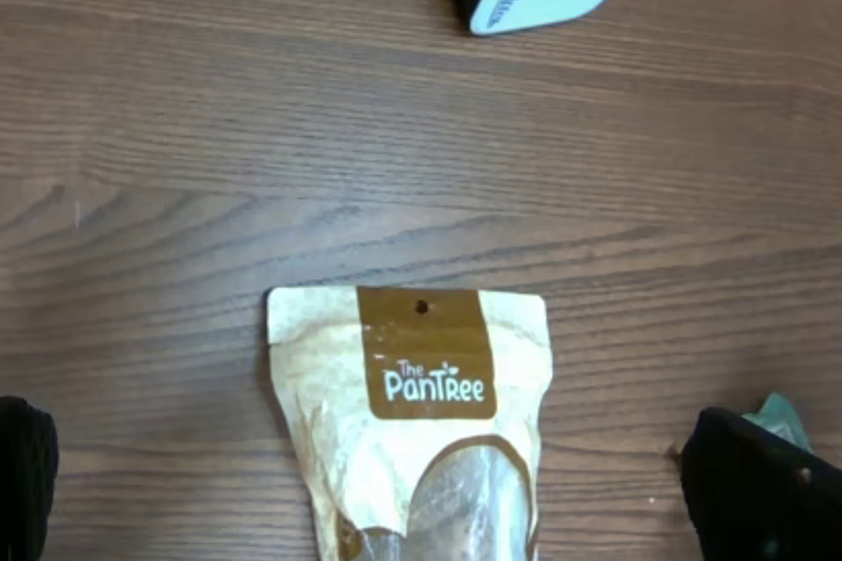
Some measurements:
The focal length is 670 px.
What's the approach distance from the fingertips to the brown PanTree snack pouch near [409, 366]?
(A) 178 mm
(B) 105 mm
(A) 178 mm
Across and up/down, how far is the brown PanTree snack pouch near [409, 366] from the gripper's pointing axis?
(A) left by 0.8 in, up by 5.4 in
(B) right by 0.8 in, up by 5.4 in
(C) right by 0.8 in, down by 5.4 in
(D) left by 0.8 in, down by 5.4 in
(C) right by 0.8 in, down by 5.4 in
